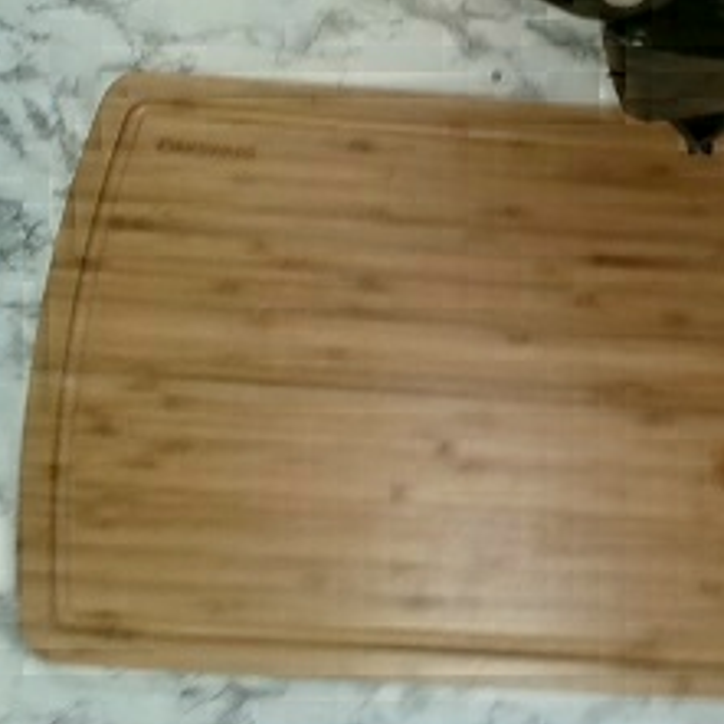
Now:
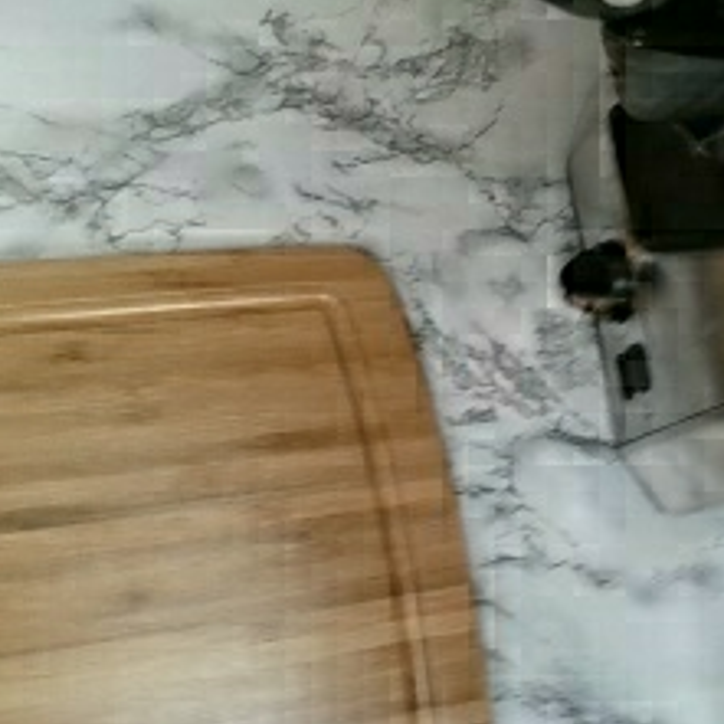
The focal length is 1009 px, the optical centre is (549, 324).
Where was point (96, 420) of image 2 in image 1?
[666, 210]
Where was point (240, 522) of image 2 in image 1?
out of view
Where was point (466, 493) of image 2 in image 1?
out of view
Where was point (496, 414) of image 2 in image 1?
out of view
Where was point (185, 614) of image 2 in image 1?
[705, 332]
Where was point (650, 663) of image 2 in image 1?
out of view
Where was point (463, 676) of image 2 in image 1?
out of view
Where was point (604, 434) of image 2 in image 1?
out of view
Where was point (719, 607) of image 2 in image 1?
out of view
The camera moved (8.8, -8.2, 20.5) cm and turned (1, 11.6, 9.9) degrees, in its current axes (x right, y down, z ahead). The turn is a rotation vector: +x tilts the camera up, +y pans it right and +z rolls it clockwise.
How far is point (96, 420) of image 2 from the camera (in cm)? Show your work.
Same point in image 1: (666, 210)
Lens distortion: small
Without the rotation = (666, 210) rotated by (-1, -11.6, -9.9) degrees = (442, 227)
Disparity in x = 442 - 96 = 346 px
Pixels from centre = 442 - 549 = -107 px
Depth = (focal length * move right - pixels from centre * move ahead) / disparity = (1009 * 8.8 - (-107) * 20.5) / 346 = (8879.2 - (-2193.5)) / 346 = 11072.7 / 346 = 32.0 cm
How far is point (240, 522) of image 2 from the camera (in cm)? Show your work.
Same point in image 1: out of view, so can't triangulate
Depth ≈ 32.4 cm
